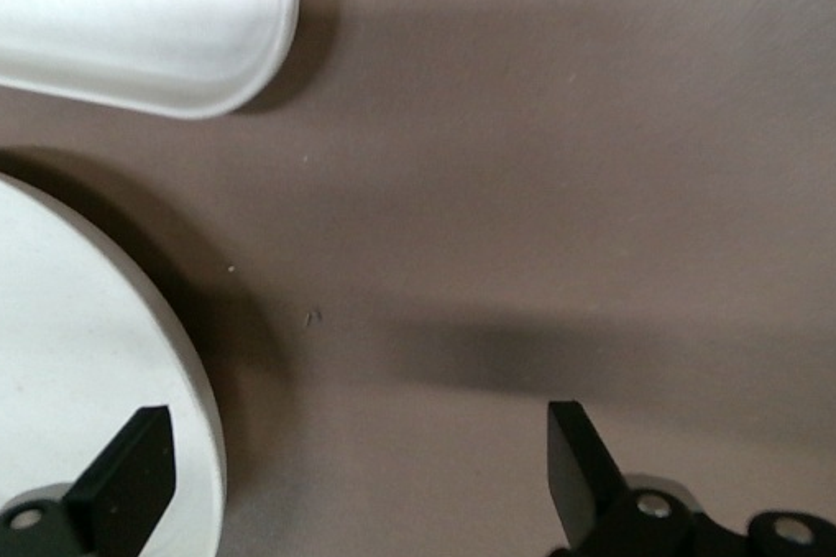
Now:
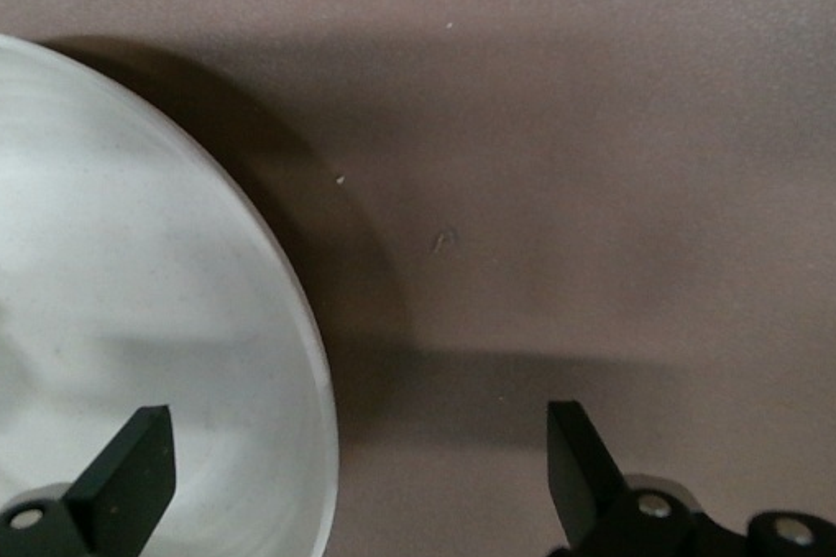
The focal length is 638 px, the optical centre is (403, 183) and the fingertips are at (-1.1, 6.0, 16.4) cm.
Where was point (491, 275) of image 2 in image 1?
[348, 344]
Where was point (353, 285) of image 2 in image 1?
[244, 347]
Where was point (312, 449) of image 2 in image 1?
[206, 478]
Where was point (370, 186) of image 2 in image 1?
[255, 274]
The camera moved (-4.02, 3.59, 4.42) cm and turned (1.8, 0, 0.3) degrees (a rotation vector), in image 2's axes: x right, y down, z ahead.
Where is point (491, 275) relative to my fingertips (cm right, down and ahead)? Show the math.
Same point in image 1: (348, 344)
Lens distortion: small
Corrected for the turn = (348, 344) rotated by (-1.8, 0, -0.3) degrees = (348, 366)
Parallax in x = 348 − 491 = -143 px
Pixels from centre = 348 − 403 = -55 px
Depth = (focal length × move right − pixels from centre × move ahead) ÷ parallax = (638 × (-4.02) − (-55) × 4.42) ÷ (-143) = (-2564.76 − (-243.1)) ÷ (-143) = -2321.66 ÷ (-143) = 16.2 cm
Right of the camera = (x − centre x) × depth ÷ focal length = (491 − 403) × 16.2 ÷ 638 = 2.2 cm
Down from the camera = (y − centre y) × depth ÷ focal length = (275 − 183) × 16.2 ÷ 638 = 2.3 cm
From the fingertips = (right, down, depth) − fingertips = (2.2, 2.3, 16.2) − (-1.1, 6.0, 16.4) = (3.3, -3.7, -0.2) cm
Between the fingers? no
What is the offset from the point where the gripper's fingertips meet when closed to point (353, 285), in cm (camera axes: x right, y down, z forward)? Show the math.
Same point in image 1: (244, 347)
Lens distortion: small
Corrected for the turn = (244, 347) rotated by (-1.8, 0, -0.3) degrees = (244, 369)
Parallax in x = 244 − 353 = -109 px
Pixels from centre = 244 − 403 = -159 px
Depth = (focal length × move right − pixels from centre × move ahead) ÷ parallax = (638 × (-4.02) − (-159) × 4.42) ÷ (-109) = (-2564.76 − (-702.78)) ÷ (-109) = -1861.98 ÷ (-109) = 17.1 cm
Right of the camera = (x − centre x) × depth ÷ focal length = (353 − 403) × 17.1 ÷ 638 = -1.3 cm
Down from the camera = (y − centre y) × depth ÷ focal length = (285 − 183) × 17.1 ÷ 638 = 2.7 cm
From the fingertips = (right, down, depth) − fingertips = (-1.3, 2.7, 17.1) − (-1.1, 6.0, 16.4) = (-0.2, -3.3, 0.7) cm
Between the fingers? no
